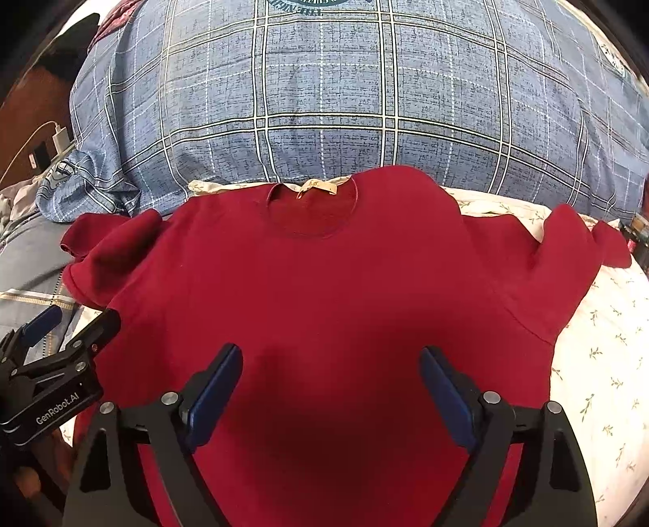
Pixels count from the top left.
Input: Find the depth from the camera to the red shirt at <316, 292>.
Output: Estimated at 0.173 m.
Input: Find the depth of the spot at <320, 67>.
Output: Estimated at 0.213 m.
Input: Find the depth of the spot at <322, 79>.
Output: Estimated at 0.221 m.
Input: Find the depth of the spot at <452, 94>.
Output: Estimated at 0.210 m.
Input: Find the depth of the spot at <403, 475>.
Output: Estimated at 0.096 m.
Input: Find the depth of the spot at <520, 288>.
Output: Estimated at 0.156 m.
